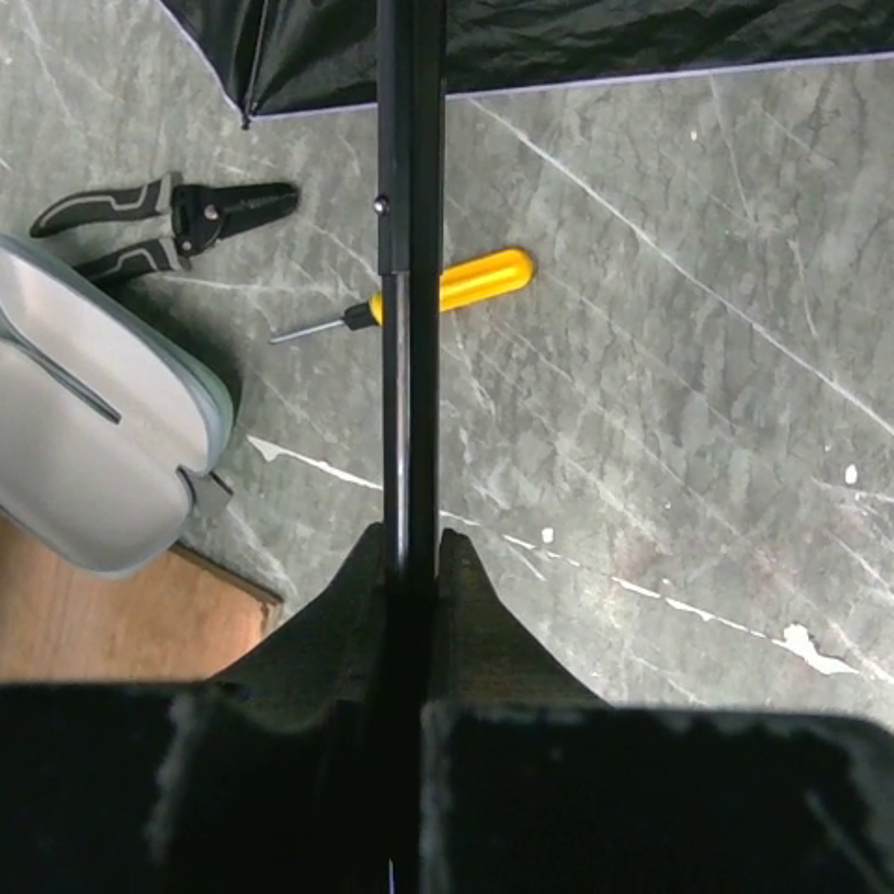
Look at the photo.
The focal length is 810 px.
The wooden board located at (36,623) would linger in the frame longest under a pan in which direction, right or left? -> left
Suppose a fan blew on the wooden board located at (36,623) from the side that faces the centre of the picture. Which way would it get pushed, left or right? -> left
